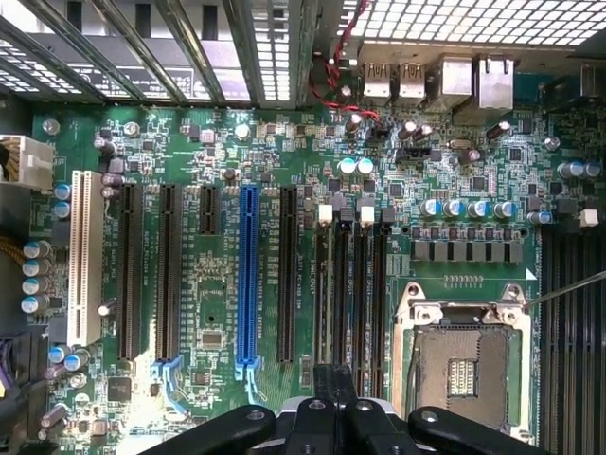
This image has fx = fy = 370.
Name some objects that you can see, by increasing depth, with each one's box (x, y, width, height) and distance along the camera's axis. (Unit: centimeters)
thin metal rod: [89, 0, 99, 104]; 15.1 cm
white PCI slot: [67, 171, 37, 175]; 18.1 cm
thin metal rod: [21, 0, 126, 100]; 18.4 cm
cylindrical capacitor: [21, 294, 28, 20]; 18.4 cm
cylindrical capacitor: [22, 276, 28, 20]; 18.5 cm
cylindrical capacitor: [23, 240, 28, 19]; 18.7 cm
cylindrical capacitor: [40, 404, 28, 24]; 18.7 cm
cylindrical capacitor: [22, 258, 29, 19]; 18.7 cm
cylindrical capacitor: [53, 183, 18, 18]; 18.8 cm
black PCIe slot: [116, 184, 27, 176]; 18.9 cm
black PCIe slot: [156, 184, 26, 177]; 19.1 cm
cylindrical capacitor: [412, 124, 21, 17]; 19.1 cm
cylindrical capacitor: [398, 121, 19, 19]; 19.3 cm
cylindrical capacitor: [486, 120, 24, 20]; 19.3 cm
cylindrical capacitor: [419, 199, 20, 17]; 19.5 cm
cylindrical capacitor: [468, 201, 19, 17]; 19.6 cm
black PCIe slot: [276, 186, 22, 176]; 19.6 cm
cylindrical capacitor: [493, 201, 21, 17]; 19.6 cm
cylindrical capacitor: [526, 211, 26, 14]; 19.8 cm
cylindrical capacitor: [557, 161, 27, 18]; 20.0 cm

